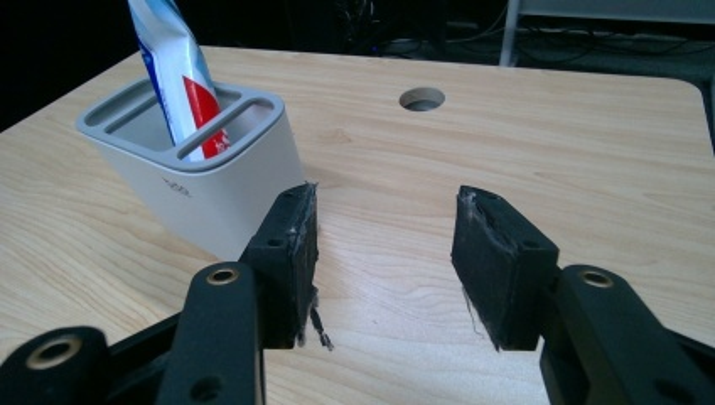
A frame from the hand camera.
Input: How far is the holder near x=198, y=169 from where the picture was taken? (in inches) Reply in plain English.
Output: The distance between the lens and the holder near x=198, y=169 is 7.3 in.
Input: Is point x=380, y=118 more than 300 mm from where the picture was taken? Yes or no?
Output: yes
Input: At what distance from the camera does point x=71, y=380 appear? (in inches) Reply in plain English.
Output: The range from the camera to point x=71, y=380 is 2.0 in.
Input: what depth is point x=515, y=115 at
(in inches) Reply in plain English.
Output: From the lens, point x=515, y=115 is about 14.1 in away.
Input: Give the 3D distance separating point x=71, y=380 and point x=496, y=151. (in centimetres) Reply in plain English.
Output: Measured point to point, point x=71, y=380 and point x=496, y=151 are 33.2 cm apart.
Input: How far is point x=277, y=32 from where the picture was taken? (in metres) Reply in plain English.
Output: Point x=277, y=32 is at a depth of 1.568 m.
